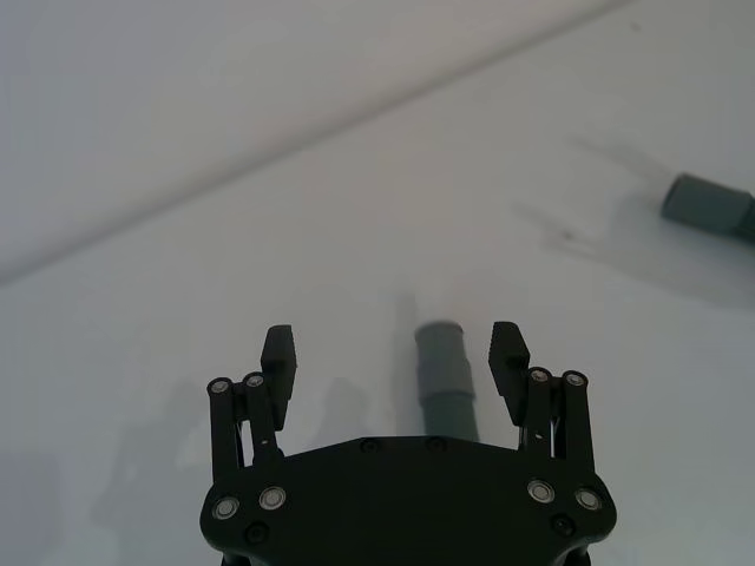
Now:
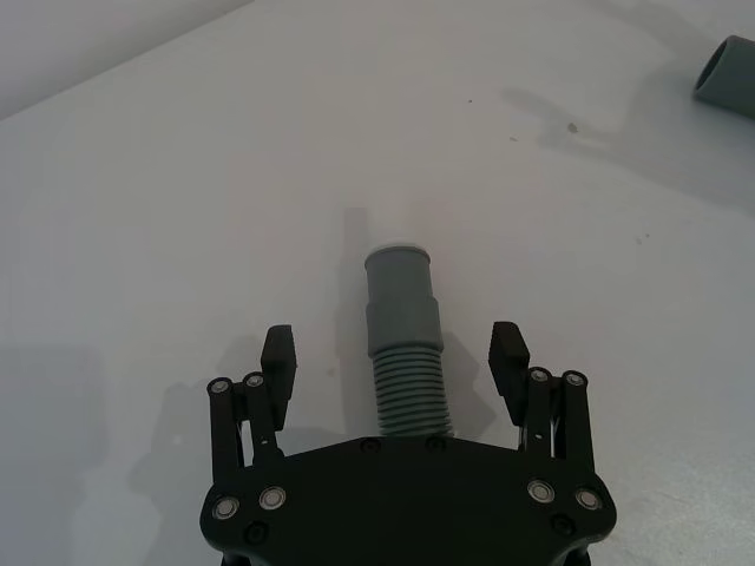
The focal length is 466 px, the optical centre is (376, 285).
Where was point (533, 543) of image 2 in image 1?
on the gripper
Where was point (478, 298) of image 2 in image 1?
hidden
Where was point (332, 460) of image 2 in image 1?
on the gripper
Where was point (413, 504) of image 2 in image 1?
on the gripper
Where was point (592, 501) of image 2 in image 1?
on the gripper
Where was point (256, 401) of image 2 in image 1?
on the gripper
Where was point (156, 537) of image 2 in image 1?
out of view
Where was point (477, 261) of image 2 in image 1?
hidden
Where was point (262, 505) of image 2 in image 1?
on the gripper
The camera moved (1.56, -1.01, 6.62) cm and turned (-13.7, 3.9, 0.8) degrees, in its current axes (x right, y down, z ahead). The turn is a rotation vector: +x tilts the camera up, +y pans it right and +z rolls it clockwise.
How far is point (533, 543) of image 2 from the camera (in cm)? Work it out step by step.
Match in image 1: it moves with the camera, so can't triangulate
Depth by eye ≈ 8.7 cm
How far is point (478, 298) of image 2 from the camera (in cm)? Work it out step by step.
Match in image 1: hidden, so can't triangulate
Depth by eye ≈ 19.3 cm
